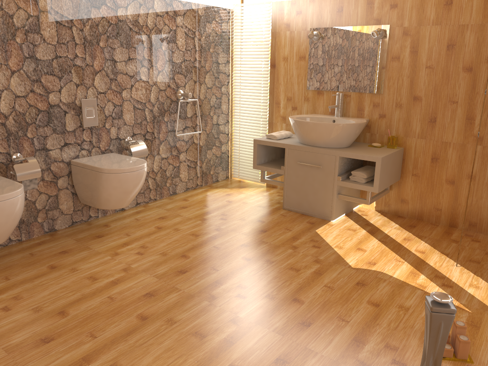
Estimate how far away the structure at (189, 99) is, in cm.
376.6
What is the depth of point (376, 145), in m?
3.43
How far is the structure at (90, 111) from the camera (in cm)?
308.6
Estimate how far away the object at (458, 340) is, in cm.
182.8
